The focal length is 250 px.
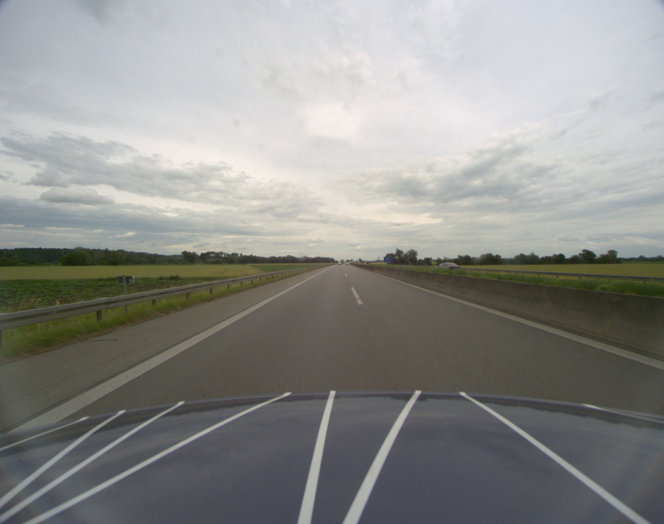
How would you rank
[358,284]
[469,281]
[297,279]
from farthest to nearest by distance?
[297,279] > [358,284] > [469,281]

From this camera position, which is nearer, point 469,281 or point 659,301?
point 659,301

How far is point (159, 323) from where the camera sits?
7554 mm

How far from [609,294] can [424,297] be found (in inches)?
233

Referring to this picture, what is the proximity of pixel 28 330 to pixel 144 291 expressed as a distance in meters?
28.7

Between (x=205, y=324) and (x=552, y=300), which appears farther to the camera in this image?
(x=205, y=324)

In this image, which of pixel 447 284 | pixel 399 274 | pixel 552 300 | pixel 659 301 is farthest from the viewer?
pixel 399 274

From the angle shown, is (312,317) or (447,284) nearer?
(312,317)

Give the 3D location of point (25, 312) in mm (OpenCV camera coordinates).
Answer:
(-20814, 3455, 17216)

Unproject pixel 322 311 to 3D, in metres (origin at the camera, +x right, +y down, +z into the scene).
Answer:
(-0.32, 1.66, 8.32)

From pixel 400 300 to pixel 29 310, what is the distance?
81.2 feet

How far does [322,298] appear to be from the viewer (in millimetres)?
11404

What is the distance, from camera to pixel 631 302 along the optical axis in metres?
4.79

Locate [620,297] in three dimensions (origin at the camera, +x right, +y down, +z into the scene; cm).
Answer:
(575, 72, 497)

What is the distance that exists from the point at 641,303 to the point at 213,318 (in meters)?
10.1

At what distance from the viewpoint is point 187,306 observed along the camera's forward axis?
31.4ft

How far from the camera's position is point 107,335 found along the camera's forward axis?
6.16 metres

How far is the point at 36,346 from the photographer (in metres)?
5.00

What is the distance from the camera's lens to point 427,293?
1205 centimetres

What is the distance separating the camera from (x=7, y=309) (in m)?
18.3

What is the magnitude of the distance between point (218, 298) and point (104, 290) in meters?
31.3

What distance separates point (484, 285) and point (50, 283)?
64149 mm

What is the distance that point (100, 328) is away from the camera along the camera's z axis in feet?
21.0
